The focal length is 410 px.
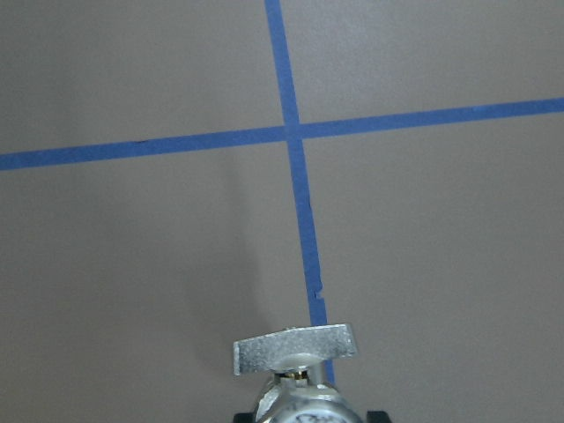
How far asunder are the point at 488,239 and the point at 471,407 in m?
0.10

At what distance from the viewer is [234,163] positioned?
0.25 metres

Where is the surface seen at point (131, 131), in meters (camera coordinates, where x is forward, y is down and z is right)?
(0.249, -0.050, -0.092)

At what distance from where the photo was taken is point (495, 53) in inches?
10.79

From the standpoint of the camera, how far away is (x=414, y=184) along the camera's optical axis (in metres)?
0.26

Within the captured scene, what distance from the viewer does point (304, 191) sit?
253mm

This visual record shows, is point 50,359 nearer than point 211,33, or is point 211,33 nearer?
point 50,359

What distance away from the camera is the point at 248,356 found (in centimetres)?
17.8

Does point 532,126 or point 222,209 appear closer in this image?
point 222,209

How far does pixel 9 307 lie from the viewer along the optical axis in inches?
9.15

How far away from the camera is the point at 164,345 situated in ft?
0.78

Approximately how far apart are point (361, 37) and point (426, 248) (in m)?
0.14

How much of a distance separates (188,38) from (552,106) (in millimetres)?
244

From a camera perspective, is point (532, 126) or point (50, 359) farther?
point (532, 126)

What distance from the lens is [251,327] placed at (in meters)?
0.24

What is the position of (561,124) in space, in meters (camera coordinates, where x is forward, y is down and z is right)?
(0.272, -0.059, 0.187)

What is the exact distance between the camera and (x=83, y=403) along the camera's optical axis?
0.752ft

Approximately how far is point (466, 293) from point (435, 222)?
48 mm

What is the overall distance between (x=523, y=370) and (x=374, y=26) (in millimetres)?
237

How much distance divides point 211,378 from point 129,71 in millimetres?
192

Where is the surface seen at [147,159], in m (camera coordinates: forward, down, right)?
(0.248, -0.033, -0.081)
